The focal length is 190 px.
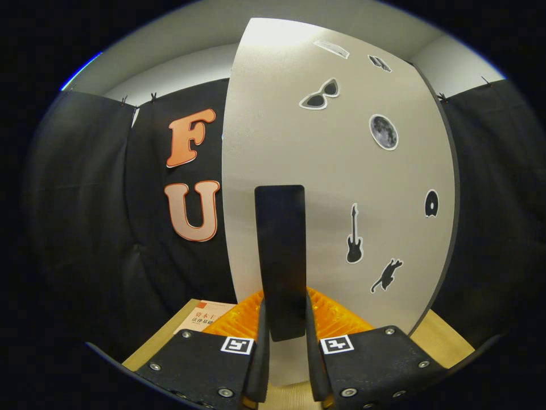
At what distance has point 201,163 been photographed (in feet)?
2.469

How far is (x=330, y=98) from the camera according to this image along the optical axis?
15.8cm

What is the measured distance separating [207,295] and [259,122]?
91.3cm

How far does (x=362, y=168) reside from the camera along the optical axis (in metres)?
0.165

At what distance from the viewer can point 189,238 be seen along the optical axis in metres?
0.772

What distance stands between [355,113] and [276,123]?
85 mm

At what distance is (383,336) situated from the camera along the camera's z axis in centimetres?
5.5

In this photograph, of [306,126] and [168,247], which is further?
[168,247]

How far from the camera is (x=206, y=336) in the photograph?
0.067 metres

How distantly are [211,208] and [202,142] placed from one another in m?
0.347

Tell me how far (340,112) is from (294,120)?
50 mm

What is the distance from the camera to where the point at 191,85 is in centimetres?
77.9

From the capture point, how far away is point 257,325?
0.089 m

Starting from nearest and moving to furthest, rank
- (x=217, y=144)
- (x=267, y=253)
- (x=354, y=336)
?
(x=354, y=336) → (x=267, y=253) → (x=217, y=144)

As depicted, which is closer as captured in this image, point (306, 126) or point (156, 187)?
point (306, 126)

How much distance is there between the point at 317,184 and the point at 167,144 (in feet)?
2.967

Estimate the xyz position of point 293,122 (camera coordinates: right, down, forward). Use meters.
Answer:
(0.018, -0.089, 0.159)

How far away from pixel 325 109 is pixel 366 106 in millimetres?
52

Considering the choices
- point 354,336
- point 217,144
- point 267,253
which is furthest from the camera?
point 217,144

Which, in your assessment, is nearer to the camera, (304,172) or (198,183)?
(304,172)

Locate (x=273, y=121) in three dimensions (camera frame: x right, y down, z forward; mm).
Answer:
(0, -89, 158)

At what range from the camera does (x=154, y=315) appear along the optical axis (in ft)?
2.449

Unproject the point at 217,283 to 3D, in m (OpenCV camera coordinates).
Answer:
(-0.261, 0.406, 0.759)
